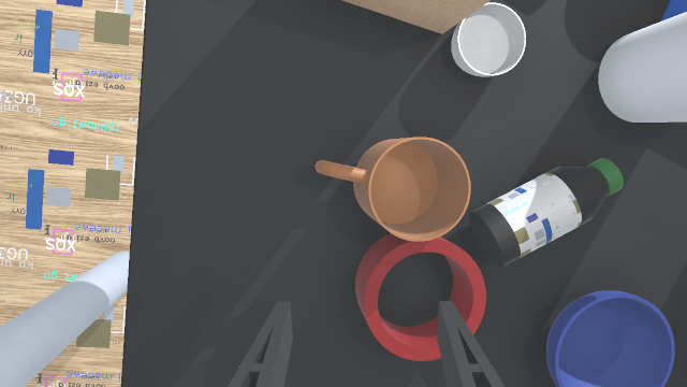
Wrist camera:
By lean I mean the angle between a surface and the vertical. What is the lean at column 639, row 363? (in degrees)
33
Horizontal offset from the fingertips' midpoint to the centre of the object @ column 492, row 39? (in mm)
196
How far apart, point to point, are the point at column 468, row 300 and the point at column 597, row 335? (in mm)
146
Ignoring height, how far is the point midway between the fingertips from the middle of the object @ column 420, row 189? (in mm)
75
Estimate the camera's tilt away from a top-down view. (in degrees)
9
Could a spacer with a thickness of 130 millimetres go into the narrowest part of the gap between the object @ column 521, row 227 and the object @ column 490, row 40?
no
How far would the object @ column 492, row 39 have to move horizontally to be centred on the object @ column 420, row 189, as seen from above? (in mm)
134
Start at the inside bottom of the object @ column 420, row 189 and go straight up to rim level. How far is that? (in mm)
71
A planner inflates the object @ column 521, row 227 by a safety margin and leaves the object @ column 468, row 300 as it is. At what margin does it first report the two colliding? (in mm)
21
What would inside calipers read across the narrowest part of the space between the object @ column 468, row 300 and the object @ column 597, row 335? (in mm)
72
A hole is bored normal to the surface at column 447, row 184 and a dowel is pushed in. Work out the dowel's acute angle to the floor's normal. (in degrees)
90
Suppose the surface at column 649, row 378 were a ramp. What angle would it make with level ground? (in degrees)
80
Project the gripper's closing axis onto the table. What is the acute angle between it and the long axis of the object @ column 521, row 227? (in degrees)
25
